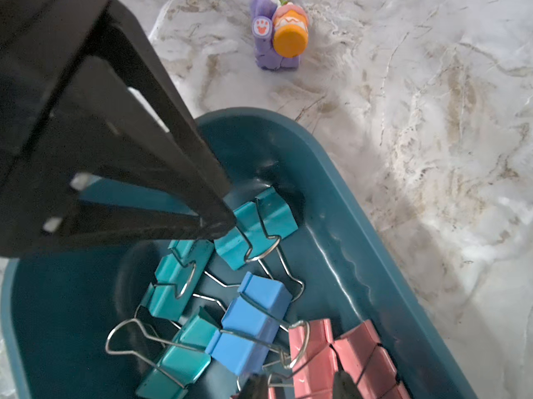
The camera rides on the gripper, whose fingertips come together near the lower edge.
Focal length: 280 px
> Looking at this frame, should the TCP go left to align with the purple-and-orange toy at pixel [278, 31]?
yes
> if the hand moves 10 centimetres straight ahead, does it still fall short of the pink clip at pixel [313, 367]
no
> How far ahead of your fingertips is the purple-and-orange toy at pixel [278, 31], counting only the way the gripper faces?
16.7 centimetres
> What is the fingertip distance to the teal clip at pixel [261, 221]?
10.0 centimetres
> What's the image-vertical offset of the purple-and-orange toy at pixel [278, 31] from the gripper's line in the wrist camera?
up by 11.4 centimetres
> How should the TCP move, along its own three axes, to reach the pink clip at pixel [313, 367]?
right by 0.6 centimetres, down by 4.7 centimetres and forward by 4.5 centimetres
